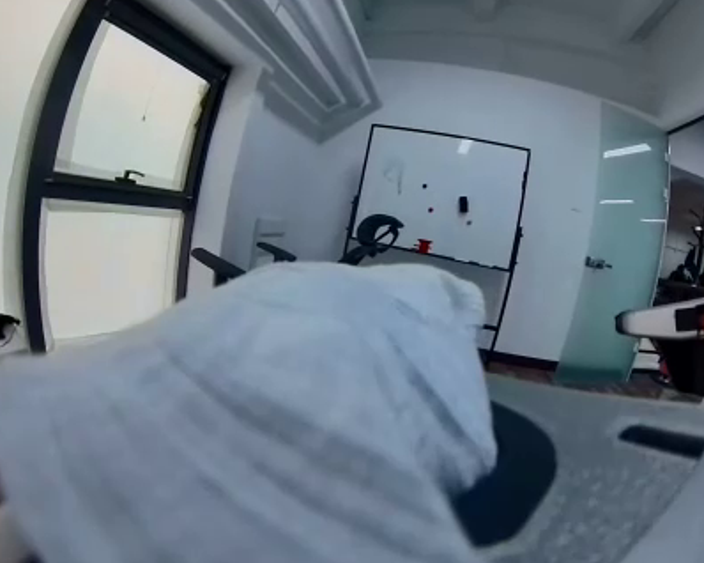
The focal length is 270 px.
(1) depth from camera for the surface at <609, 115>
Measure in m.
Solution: ~1.43m
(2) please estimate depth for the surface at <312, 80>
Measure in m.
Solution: ~1.76m
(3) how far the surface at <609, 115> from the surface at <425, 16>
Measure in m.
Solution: ~2.06m
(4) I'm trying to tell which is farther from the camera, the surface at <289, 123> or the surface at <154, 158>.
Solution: the surface at <289, 123>
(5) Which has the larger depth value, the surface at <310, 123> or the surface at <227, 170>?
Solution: the surface at <310, 123>
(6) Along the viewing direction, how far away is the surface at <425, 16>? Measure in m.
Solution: ~1.80m
